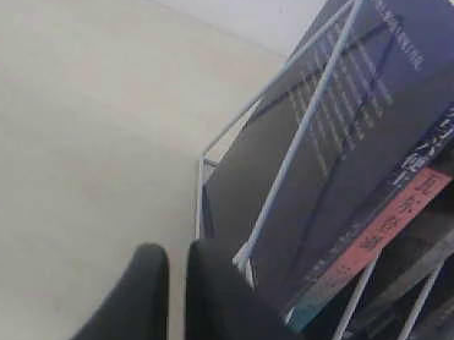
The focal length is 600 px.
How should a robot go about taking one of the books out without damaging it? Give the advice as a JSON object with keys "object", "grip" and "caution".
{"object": "book", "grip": "pinch it gently across its spine and covers", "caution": "slide it out slowly so it doesn't catch on the wires or drag its neighbours along"}
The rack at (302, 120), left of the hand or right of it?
right
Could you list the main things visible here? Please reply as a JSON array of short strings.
["dark books", "white wire rack", "pale surface", "dark gripper fingers"]
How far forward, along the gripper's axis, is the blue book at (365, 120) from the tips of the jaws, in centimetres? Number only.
16.6
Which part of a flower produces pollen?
the anther
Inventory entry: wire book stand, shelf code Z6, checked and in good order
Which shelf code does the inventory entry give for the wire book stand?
Z6
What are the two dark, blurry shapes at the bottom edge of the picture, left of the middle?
the gripper's fingers
